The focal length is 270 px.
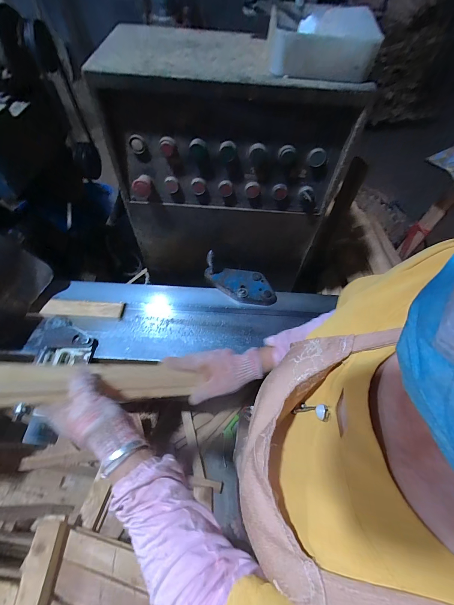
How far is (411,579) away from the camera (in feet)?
0.482

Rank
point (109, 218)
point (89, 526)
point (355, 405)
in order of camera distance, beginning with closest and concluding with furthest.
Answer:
point (355, 405), point (89, 526), point (109, 218)

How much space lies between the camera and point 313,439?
0.244m

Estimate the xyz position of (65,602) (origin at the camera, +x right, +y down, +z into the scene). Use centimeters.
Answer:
(-28.5, 53.0, 47.2)

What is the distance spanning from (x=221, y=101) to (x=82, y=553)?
0.838 meters

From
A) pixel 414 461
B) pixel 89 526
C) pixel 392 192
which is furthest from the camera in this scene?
pixel 392 192

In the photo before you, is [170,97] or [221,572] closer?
[221,572]

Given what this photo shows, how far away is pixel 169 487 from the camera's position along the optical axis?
32.6cm

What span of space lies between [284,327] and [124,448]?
1.552 feet

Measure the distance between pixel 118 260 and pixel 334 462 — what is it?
3.513ft

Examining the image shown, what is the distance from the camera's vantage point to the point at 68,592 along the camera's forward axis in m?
0.477

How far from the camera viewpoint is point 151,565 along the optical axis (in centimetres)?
28.1

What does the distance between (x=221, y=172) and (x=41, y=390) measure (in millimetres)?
471

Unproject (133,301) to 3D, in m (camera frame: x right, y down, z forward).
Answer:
(-0.243, -0.003, 0.692)

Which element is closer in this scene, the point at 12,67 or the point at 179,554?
the point at 179,554

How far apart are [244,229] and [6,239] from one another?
20.73 inches

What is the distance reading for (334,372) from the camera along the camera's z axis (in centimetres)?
26.9

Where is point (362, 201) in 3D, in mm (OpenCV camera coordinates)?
(817, -611, 1610)

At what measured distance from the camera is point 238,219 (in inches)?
24.42

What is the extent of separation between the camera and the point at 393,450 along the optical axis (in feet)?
0.612

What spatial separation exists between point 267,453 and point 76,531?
55.8cm

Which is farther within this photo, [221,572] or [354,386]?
[221,572]

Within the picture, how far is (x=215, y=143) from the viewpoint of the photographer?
0.481m
